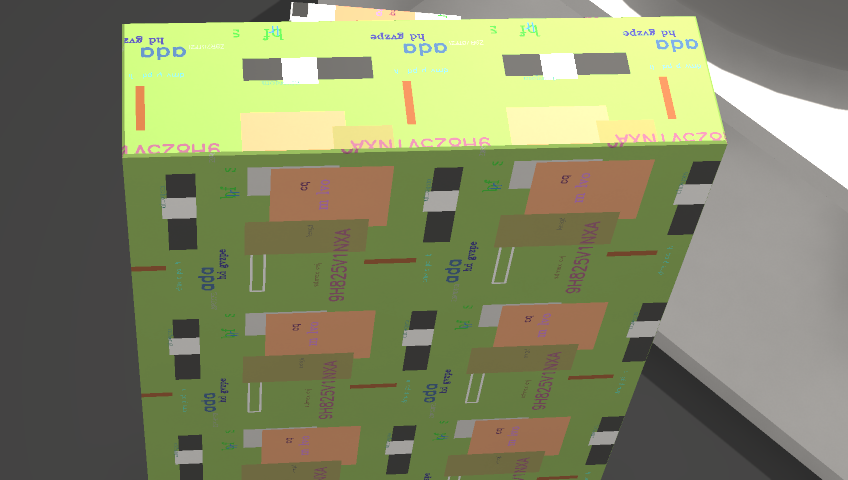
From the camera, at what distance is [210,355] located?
1.979ft

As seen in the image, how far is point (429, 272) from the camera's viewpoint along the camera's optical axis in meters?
0.574

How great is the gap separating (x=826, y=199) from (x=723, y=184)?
5.4cm

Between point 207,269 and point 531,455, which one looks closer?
point 207,269

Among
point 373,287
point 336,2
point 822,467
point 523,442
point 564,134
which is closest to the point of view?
point 564,134

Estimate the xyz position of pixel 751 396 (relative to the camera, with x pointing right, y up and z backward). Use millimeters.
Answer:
(155, -74, -826)

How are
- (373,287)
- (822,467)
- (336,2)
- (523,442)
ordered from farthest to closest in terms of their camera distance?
(336,2), (822,467), (523,442), (373,287)

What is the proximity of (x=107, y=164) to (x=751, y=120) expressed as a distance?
1.123ft

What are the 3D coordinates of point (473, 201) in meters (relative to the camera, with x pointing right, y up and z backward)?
(0.015, 0.012, -0.544)

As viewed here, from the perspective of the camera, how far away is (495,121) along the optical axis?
1.731 ft

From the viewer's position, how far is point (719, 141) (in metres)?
0.532

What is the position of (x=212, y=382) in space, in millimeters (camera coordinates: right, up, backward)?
(-75, -50, -618)

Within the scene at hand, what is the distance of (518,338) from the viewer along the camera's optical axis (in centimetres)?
61.5

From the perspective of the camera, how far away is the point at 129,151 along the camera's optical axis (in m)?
0.509

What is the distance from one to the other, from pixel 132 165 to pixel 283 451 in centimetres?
18.8

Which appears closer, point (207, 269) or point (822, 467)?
point (207, 269)

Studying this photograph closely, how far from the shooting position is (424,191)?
53.7 centimetres

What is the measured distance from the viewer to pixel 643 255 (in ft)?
1.898

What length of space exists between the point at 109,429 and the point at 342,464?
0.533ft

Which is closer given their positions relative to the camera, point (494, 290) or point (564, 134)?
point (564, 134)

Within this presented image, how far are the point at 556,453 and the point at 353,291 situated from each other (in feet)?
0.493

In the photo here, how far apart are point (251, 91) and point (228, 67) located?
1.2 cm

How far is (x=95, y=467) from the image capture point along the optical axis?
786 millimetres
